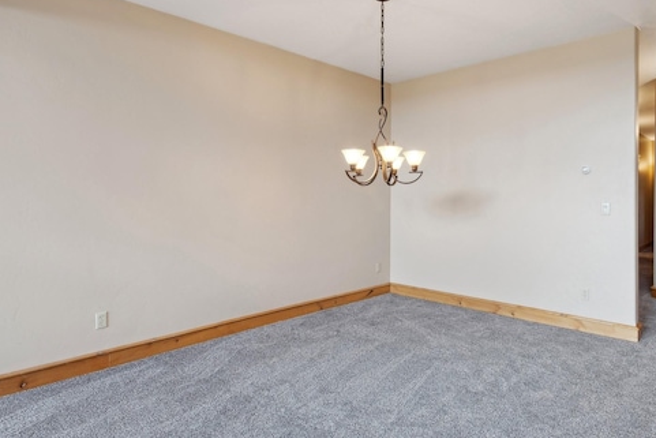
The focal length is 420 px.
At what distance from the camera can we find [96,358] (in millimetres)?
3200

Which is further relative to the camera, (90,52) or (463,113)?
(463,113)

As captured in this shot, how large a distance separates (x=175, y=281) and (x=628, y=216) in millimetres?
3863

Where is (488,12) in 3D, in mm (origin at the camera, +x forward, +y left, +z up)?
(3126, -1274, 1629)

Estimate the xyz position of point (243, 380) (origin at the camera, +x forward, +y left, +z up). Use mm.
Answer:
(2980, 552, -1074)

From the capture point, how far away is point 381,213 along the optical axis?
17.3ft

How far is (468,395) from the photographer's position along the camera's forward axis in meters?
2.61

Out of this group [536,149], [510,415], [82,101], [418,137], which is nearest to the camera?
[510,415]

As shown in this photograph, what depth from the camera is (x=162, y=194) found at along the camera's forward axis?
3.51 metres

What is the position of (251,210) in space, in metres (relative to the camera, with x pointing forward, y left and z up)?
(4.08, 0.70, 0.09)

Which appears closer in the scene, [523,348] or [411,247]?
[523,348]

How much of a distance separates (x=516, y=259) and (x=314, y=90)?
2778 mm

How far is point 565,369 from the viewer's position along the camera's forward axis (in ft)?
9.55

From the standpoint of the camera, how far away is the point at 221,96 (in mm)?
3822

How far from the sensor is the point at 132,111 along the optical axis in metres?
3.32

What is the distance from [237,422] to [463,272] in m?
3.06

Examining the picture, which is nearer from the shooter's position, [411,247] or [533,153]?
[533,153]

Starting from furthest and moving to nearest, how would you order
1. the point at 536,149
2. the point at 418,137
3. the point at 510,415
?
the point at 418,137 > the point at 536,149 > the point at 510,415

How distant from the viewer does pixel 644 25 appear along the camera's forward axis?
3.20 metres

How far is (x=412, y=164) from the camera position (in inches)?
122

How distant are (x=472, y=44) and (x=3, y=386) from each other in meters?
4.40

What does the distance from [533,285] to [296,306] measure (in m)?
2.41

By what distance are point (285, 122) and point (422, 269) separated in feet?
7.81
